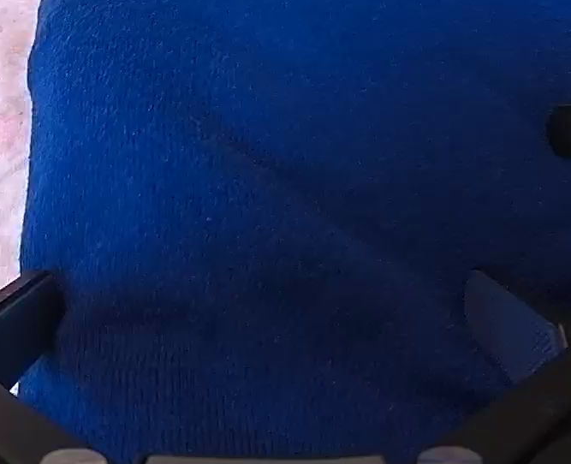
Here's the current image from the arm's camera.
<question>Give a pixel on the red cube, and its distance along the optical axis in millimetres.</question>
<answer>I can't find the red cube in this picture.</answer>
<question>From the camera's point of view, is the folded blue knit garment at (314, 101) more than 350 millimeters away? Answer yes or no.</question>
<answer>no</answer>
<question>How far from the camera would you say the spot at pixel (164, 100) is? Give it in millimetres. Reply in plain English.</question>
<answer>Close to 161 millimeters.</answer>
